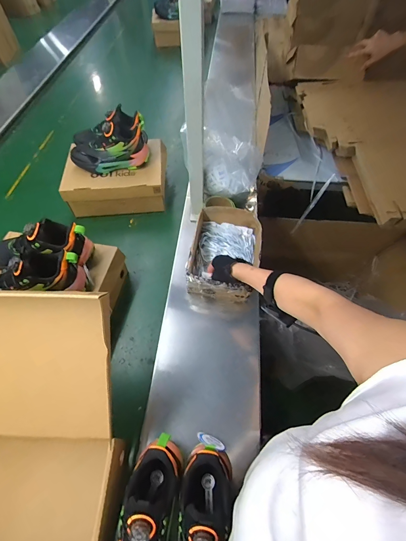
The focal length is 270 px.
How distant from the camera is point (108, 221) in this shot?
2.951 feet

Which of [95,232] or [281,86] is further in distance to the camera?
[281,86]

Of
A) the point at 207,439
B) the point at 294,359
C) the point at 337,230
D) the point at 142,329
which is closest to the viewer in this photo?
the point at 207,439

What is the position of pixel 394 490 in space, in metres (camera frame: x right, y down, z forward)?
(0.119, 0.136, 0.170)

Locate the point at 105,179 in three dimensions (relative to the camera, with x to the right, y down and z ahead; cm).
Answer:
(-29.5, -27.6, 83.3)

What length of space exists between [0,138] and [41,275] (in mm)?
982

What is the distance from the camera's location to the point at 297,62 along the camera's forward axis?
1145 millimetres

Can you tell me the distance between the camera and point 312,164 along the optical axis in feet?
3.299

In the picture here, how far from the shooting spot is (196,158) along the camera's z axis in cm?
70.1

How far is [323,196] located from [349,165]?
0.405ft

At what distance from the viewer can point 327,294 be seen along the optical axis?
421 mm

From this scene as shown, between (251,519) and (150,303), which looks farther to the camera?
(150,303)

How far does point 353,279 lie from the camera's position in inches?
54.98

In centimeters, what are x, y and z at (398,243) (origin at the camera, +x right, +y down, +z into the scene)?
(74.4, -10.4, 104.6)

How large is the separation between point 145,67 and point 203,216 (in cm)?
144.5

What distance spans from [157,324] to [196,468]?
31.6cm

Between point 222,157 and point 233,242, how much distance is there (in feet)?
0.785

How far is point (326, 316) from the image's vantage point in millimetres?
387

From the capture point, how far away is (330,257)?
1332 millimetres

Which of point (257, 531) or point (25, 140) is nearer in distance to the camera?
point (257, 531)

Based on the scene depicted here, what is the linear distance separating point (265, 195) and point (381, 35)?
2.476 feet

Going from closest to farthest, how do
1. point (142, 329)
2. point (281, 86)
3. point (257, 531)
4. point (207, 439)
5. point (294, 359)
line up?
point (257, 531), point (207, 439), point (142, 329), point (294, 359), point (281, 86)

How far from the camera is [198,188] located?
0.783 m
